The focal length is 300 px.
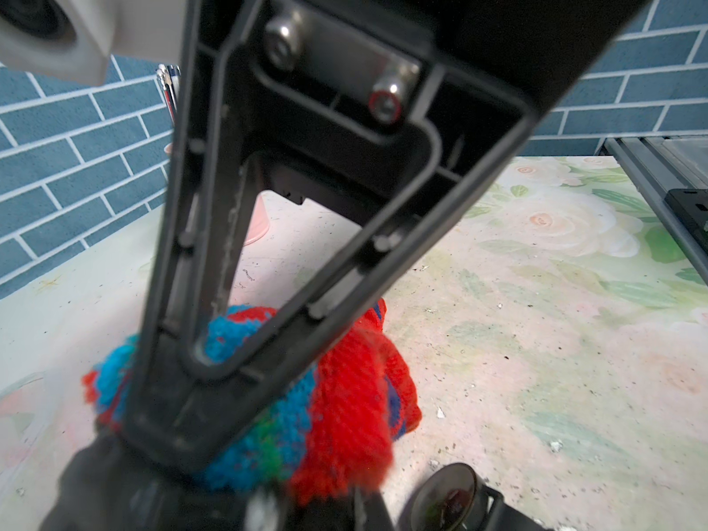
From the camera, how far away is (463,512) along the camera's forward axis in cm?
12.0

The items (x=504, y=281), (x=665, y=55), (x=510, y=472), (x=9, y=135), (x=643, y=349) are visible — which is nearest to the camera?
(x=510, y=472)

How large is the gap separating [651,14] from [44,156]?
83.5 centimetres

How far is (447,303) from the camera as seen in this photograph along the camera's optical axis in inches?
10.42

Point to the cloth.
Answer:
[351, 396]

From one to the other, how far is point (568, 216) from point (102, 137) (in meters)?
0.666

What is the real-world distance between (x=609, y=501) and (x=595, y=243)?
0.242 m

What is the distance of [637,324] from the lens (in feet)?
0.765

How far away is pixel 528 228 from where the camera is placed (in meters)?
0.349

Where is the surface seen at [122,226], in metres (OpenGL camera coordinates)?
(-0.397, 0.062, -0.492)

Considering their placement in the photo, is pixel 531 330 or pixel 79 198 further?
pixel 79 198

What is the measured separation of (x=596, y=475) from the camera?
0.157 m

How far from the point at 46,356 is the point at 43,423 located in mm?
82

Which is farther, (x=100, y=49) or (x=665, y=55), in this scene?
(x=665, y=55)

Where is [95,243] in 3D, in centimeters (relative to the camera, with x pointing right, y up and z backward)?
(-41.4, 3.3, -45.6)

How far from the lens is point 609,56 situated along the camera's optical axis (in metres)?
0.470

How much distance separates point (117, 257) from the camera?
384 mm

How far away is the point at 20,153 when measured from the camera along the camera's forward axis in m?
0.372
